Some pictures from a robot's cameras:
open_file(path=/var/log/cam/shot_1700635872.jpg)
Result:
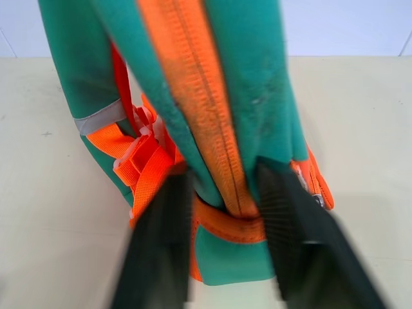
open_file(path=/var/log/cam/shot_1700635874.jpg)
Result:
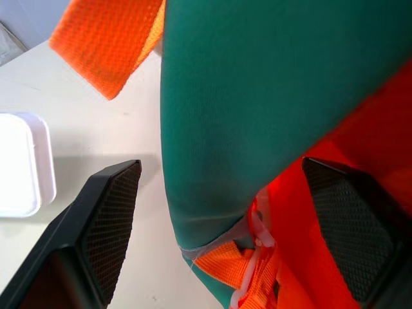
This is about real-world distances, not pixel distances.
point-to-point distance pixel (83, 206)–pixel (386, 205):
8 centimetres.
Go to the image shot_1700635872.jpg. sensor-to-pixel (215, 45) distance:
7 centimetres.
